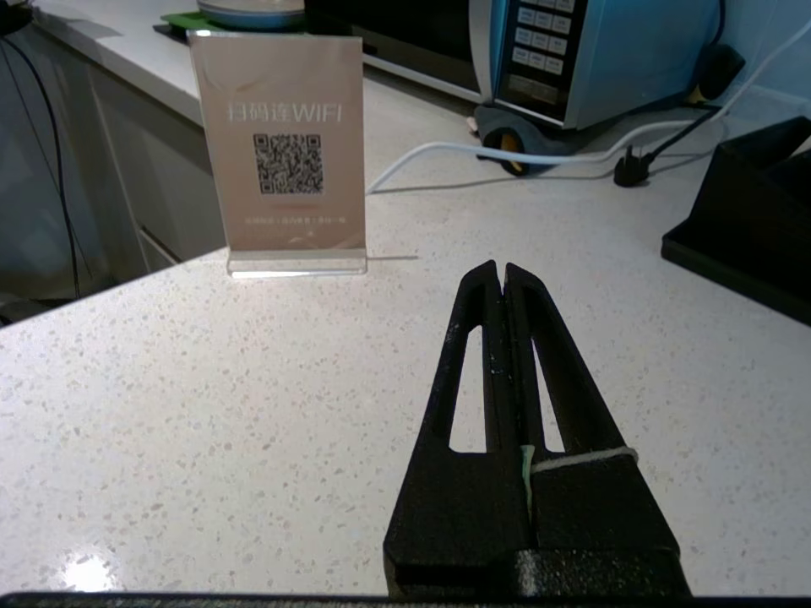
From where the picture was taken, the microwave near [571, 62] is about 56cm away.
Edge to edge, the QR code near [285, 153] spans 4cm.
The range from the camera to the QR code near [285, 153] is 37cm.
